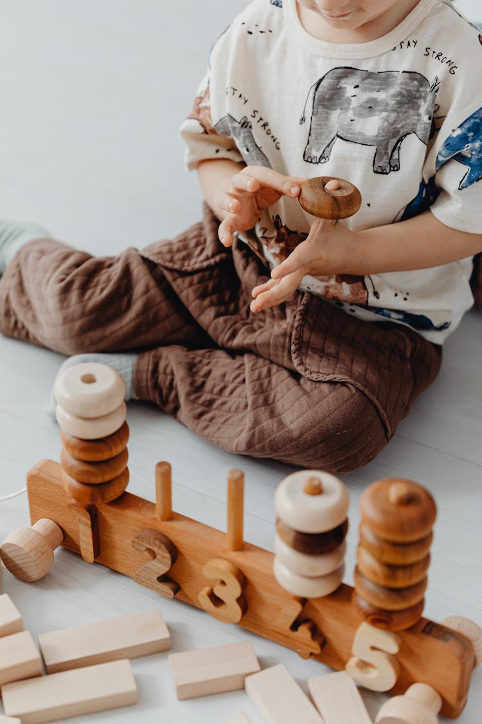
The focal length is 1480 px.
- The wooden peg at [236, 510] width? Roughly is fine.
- 1cm.
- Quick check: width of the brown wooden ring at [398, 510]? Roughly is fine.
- 5cm.
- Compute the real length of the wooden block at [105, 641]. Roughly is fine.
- 10cm.
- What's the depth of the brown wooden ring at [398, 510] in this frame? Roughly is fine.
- 99cm.
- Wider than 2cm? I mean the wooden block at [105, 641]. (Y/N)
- Y.
